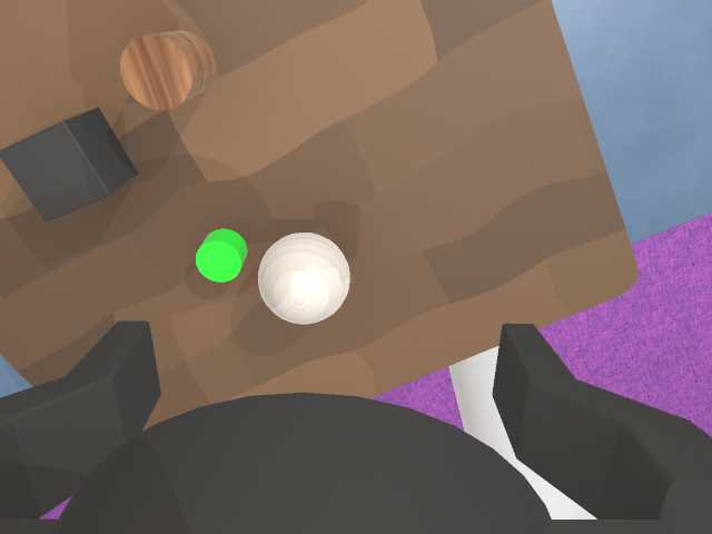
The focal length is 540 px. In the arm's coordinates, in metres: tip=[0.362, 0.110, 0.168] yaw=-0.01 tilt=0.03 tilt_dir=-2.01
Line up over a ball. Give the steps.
Ball: at (304, 278)
Where the gripper would land: (342, 186)
Error right in the image ≈ -0.016 m
Error up in the image ≈ -0.029 m
Image right, in the arm's axes = (cos(yaw), sin(yaw)) = (cos(-0.01), sin(-0.01)) = (1.000, -0.010)
Image up, in the arm's axes = (-sin(yaw), cos(yaw)) = (0.010, 1.000)
Move = error right * image right + error up * image up = -0.016 * (1.000, -0.010) + (-0.029) * (0.010, 1.000) = (-0.016, -0.029) m
Target = tip + move = (0.362, 0.110) + (-0.016, -0.029) = (0.346, 0.081) m
Distance to move = sqrt((-0.016)^2 + (-0.029)^2) = 0.033 m
Lined up already (within 0.02 m)? 0.033 >= 0.02, so no
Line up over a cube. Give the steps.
Cube: at (69, 165)
Where the gripper would land: (342, 186)
Error right in the image ≈ -0.109 m
Error up in the image ≈ 0.018 m
Image right, in the arm's axes = (cos(yaw), sin(yaw)) = (cos(-0.01), sin(-0.01)) = (1.000, -0.010)
Image up, in the arm's axes = (-sin(yaw), cos(yaw)) = (0.010, 1.000)
Move = error right * image right + error up * image up = -0.109 * (1.000, -0.010) + 0.018 * (0.010, 1.000) = (-0.109, 0.019) m
Target = tip + move = (0.362, 0.110) + (-0.109, 0.019) = (0.253, 0.129) m
Distance to move = sqrt((-0.109)^2 + 0.019^2) = 0.111 m
Lined up already (within 0.02 m)? 0.111 >= 0.02, so no
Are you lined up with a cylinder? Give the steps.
Cylinder: at (167, 68)
Where the gripper would land: (342, 186)
Error right in the image ≈ -0.064 m
Error up in the image ≈ 0.055 m
Image right, in the arm's axes = (cos(yaw), sin(yaw)) = (cos(-0.01), sin(-0.01)) = (1.000, -0.010)
Image up, in the arm's axes = (-sin(yaw), cos(yaw)) = (0.010, 1.000)
Move = error right * image right + error up * image up = -0.064 * (1.000, -0.010) + 0.055 * (0.010, 1.000) = (-0.063, 0.056) m
Target = tip + move = (0.362, 0.110) + (-0.063, 0.056) = (0.299, 0.166) m
Distance to move = sqrt((-0.063)^2 + 0.056^2) = 0.084 m
Lined up (within 0.02 m)? 0.084 >= 0.02, so no
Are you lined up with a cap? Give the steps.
Cap: at (221, 255)
Where the gripper would land: (342, 186)
Error right in the image ≈ -0.057 m
Error up in the image ≈ -0.030 m
Image right, in the arm's axes = (cos(yaw), sin(yaw)) = (cos(-0.01), sin(-0.01)) = (1.000, -0.010)
Image up, in the arm's axes = (-sin(yaw), cos(yaw)) = (0.010, 1.000)
Move = error right * image right + error up * image up = -0.057 * (1.000, -0.010) + (-0.030) * (0.010, 1.000) = (-0.057, -0.029) m
Target = tip + move = (0.362, 0.110) + (-0.057, -0.029) = (0.305, 0.081) m
Distance to move = sqrt((-0.057)^2 + (-0.029)^2) = 0.064 m
Lined up (within 0.02 m)? 0.064 >= 0.02, so no
